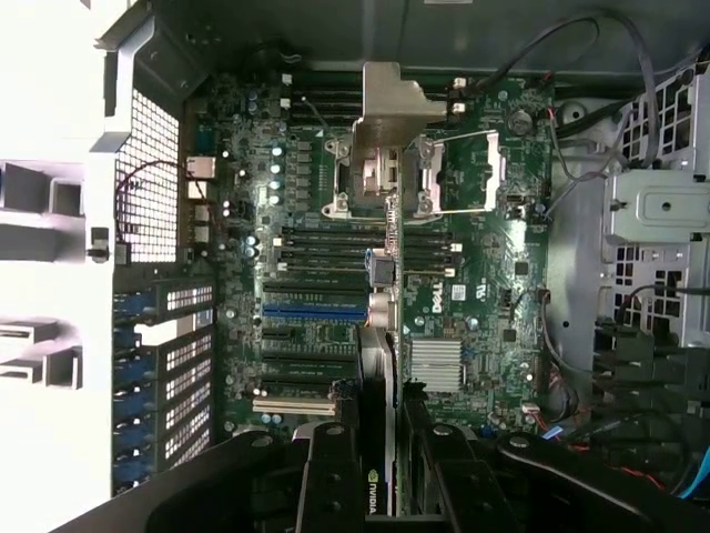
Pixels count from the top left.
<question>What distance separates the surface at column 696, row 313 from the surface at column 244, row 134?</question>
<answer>370 millimeters</answer>
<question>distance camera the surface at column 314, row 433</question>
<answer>109 millimeters</answer>
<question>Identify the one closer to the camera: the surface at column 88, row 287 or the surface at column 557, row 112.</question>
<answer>The surface at column 88, row 287</answer>
